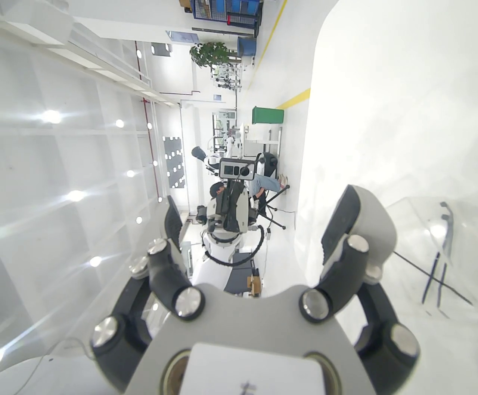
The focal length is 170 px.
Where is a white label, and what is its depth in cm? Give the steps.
Pixel: (216, 369)
Opposite edges: (186, 369), (321, 369)
Span in the image = 321 − 186 = 135 px
Real span ≈ 3.6 cm
Distance = focal length × real span ÷ span in the image = 170 × 3.6 ÷ 135 = 4.5 cm
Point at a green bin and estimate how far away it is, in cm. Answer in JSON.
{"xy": [261, 115], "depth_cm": 246.4}
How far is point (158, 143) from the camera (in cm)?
686.3
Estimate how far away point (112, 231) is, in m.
4.96
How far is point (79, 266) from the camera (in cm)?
413.0
